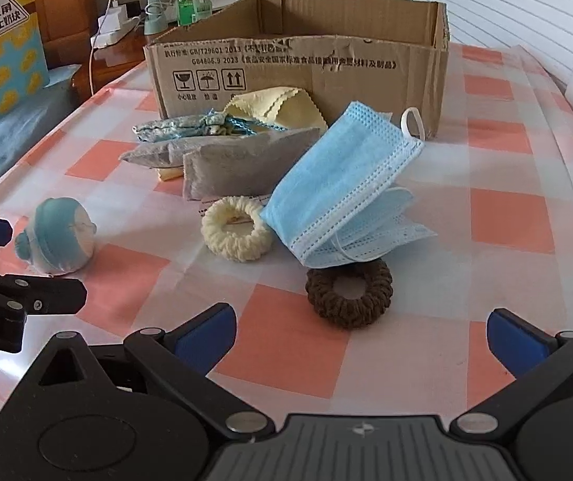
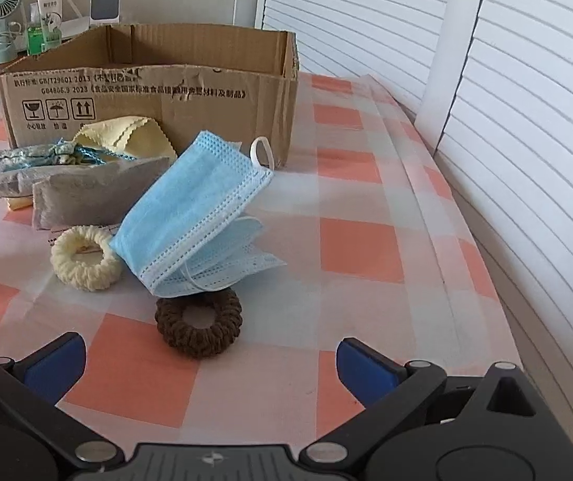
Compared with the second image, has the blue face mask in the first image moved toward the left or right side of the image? right
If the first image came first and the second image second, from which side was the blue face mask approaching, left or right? right
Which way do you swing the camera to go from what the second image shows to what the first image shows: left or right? left
